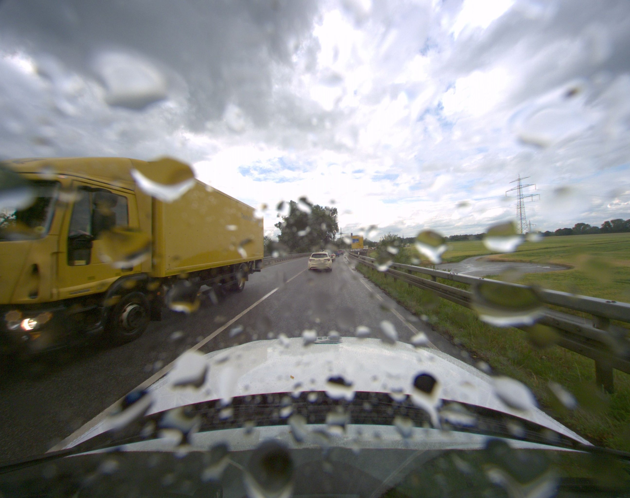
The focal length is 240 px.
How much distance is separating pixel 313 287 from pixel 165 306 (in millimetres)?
5639

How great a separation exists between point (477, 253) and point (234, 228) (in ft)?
294

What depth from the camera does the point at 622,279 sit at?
86.5 feet

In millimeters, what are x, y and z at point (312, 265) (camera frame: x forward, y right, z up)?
(16682, -486, -1270)

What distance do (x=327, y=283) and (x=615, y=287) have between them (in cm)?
2980

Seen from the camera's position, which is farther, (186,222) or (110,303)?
(186,222)

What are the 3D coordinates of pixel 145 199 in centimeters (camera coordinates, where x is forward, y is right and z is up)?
(452, -334, 91)

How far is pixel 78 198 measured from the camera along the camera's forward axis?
411 cm

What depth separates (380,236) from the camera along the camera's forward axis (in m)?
20.8

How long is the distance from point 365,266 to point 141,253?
17.1 m

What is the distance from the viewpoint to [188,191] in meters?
5.46

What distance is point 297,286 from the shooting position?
401 inches

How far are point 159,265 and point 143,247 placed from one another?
0.55m

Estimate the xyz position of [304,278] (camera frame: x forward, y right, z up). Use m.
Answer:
(12.95, -0.81, -1.68)

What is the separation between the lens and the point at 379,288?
9.38 metres

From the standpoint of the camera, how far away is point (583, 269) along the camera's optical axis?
35.9 meters

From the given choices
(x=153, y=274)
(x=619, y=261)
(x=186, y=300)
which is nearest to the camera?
(x=153, y=274)

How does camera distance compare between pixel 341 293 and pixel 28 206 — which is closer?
pixel 28 206

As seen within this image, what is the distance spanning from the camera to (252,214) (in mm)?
9915

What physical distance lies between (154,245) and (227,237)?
2.85 metres

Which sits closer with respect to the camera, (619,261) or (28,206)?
(28,206)

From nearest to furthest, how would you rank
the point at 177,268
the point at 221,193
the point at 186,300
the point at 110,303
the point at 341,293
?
the point at 110,303, the point at 177,268, the point at 186,300, the point at 221,193, the point at 341,293

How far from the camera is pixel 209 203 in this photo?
642cm
